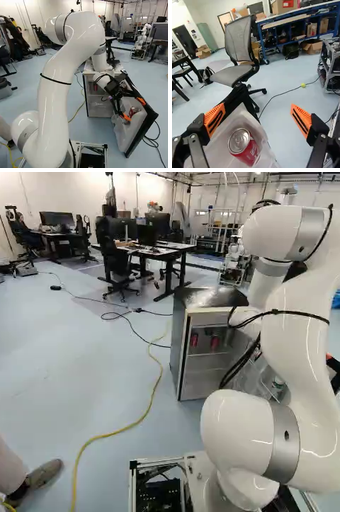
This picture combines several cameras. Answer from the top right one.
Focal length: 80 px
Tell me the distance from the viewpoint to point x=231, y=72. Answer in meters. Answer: Approx. 1.01 m
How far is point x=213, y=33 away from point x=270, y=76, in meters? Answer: Approx. 6.49 m
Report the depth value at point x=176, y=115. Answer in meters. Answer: Approx. 1.55 m
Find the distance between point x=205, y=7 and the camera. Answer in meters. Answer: Approx. 5.34 m
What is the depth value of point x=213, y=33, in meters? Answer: Approx. 6.13 m
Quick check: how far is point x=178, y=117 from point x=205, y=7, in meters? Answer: Approx. 6.88 m
